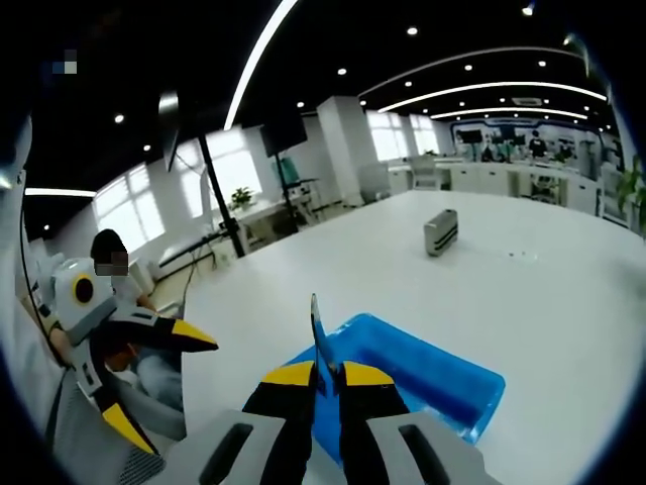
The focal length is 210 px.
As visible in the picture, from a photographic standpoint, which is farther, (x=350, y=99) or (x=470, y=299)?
(x=350, y=99)

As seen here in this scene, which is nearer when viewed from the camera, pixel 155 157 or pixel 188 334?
pixel 188 334

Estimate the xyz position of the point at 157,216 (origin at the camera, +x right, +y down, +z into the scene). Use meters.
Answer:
(-3.171, -0.794, 3.045)

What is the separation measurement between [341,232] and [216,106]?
367.3cm

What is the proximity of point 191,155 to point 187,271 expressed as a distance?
2.21 meters

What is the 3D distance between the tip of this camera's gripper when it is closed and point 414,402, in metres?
0.11

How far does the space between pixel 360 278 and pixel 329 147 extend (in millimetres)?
4328

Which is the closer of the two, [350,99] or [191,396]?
[191,396]

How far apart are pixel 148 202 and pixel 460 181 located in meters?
5.07

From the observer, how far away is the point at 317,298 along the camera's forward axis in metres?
0.37

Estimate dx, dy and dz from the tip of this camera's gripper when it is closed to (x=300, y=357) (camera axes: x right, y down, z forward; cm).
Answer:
(-2.9, 3.2, 6.3)

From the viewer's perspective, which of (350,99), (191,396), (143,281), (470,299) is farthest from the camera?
(350,99)

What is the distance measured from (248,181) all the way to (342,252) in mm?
3936

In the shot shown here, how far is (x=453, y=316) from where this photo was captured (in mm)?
240

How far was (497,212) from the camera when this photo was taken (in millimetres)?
516

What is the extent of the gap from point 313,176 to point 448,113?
4.63 m

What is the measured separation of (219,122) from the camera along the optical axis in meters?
3.17

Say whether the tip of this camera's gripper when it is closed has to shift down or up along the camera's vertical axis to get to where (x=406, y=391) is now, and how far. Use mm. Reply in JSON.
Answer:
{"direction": "down", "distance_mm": 68}

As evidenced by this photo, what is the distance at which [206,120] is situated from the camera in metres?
2.86

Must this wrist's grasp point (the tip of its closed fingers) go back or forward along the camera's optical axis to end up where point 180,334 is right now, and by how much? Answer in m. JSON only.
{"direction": "forward", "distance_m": 0.027}

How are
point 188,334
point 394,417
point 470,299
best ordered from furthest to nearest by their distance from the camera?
point 470,299 > point 188,334 > point 394,417

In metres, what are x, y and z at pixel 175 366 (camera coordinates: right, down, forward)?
(-0.583, 0.415, 0.592)

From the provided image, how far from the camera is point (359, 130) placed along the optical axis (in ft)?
12.06

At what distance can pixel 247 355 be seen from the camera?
0.27 meters

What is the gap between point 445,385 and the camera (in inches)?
5.71

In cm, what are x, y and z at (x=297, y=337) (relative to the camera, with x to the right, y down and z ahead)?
(-4.1, 11.3, 28.7)

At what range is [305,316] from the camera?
330mm
